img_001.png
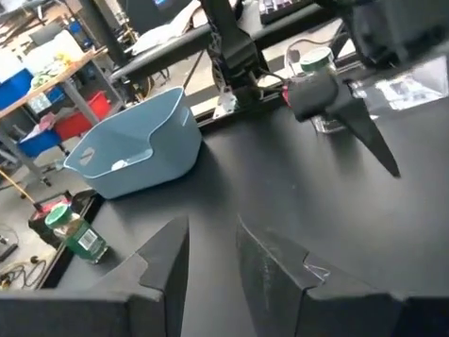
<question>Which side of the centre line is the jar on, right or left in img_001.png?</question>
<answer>left</answer>
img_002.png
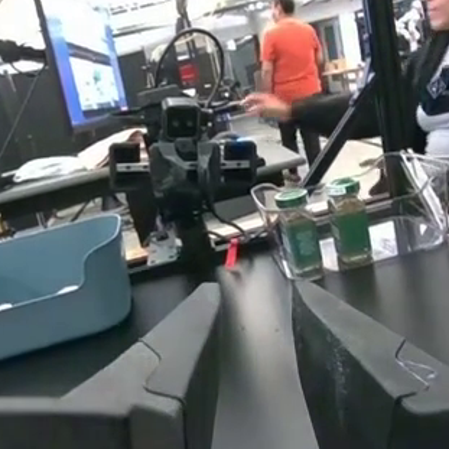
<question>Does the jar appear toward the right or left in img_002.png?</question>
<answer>right</answer>
